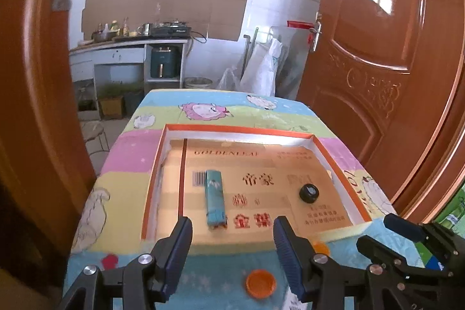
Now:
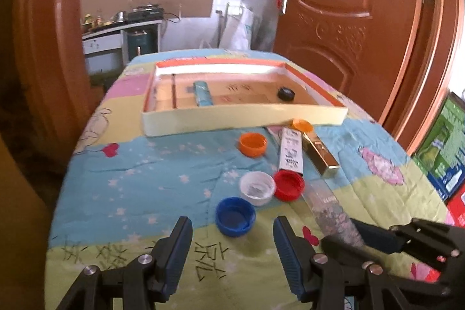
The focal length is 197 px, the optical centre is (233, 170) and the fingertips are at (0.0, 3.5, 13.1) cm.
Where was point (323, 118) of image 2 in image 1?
[343, 236]
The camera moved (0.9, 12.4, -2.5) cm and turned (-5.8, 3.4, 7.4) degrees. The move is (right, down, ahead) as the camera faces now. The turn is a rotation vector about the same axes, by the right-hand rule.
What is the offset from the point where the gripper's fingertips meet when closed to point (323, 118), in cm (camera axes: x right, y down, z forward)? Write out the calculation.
Match in image 1: (343, 236)
Lens distortion: too large to triangulate
Estimated depth ≈ 26.7 cm
Right of the camera ≈ 13.4 cm
Down from the camera ≈ -7.8 cm
Offset = (right, down, depth) − fingertips = (13.4, -7.8, 26.7) − (0.0, 3.5, 13.1) = (13.4, -11.3, 13.6) cm
If I closed now, would that point be between the fingertips? no
